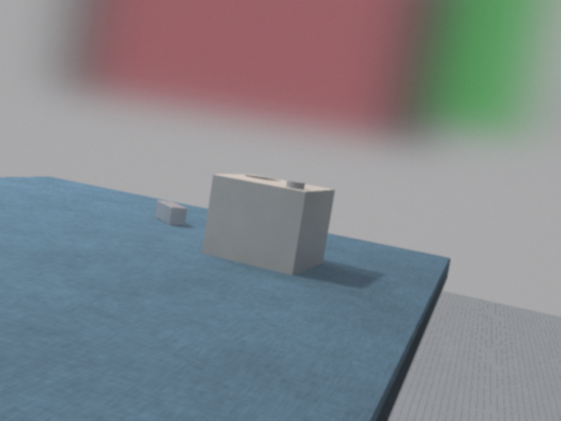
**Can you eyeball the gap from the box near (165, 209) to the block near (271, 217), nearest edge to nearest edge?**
9.5 centimeters

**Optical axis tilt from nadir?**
84 deg

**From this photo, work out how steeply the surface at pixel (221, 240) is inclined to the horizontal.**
90 deg

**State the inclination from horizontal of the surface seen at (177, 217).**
90 deg

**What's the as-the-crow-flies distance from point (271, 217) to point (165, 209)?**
22.0 centimeters

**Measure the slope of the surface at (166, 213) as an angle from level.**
89 deg

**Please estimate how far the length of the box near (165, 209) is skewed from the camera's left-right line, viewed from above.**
58 deg

